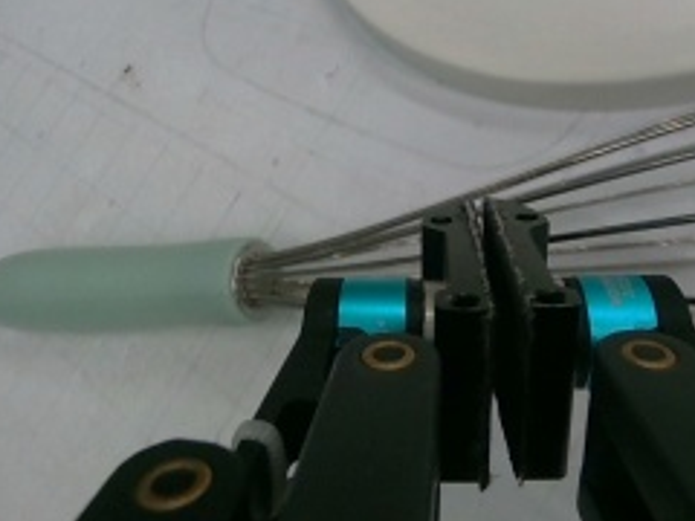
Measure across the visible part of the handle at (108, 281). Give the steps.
Actual size ≈ 2.4 cm
Edge pixels: (107, 247), (111, 331)
Size in the image = sqrt((111 - 107)^2 + (331 - 247)^2) = 84 px
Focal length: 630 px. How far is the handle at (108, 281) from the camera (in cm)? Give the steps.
Distance from the camera = focal length * actual size / size in the image = 630 * 2.4 / 84 = 18.0 cm
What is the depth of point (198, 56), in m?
0.216
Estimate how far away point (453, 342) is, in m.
0.078
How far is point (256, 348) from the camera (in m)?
0.168
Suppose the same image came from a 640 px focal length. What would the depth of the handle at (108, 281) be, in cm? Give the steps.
Distance from the camera = focal length * actual size / size in the image = 640 * 2.4 / 84 = 18.3 cm
